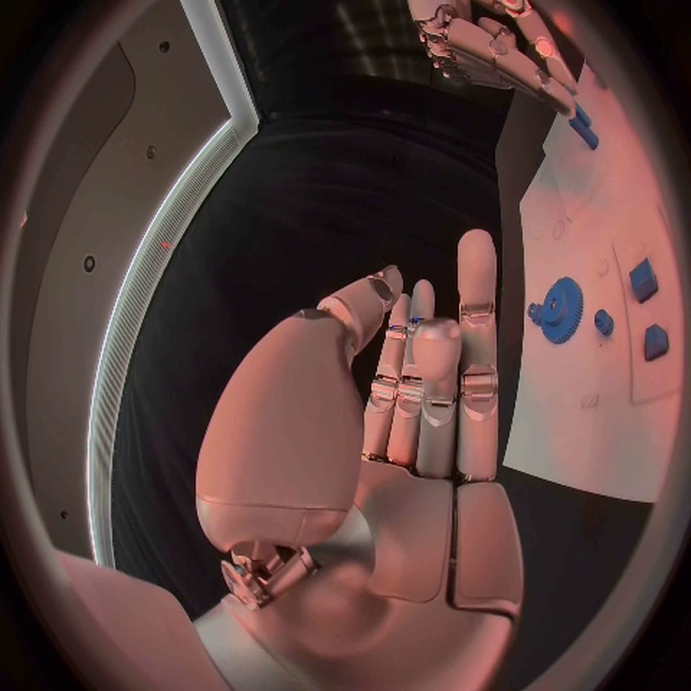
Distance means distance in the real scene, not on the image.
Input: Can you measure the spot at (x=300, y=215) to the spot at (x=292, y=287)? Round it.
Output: about 26 centimeters
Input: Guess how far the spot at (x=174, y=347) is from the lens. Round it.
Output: about 68 centimeters
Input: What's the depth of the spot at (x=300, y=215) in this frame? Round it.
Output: about 69 centimeters
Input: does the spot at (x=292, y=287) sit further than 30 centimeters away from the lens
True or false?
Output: true
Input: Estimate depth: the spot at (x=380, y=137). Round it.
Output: about 73 centimeters
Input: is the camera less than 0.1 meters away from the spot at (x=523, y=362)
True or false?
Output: false
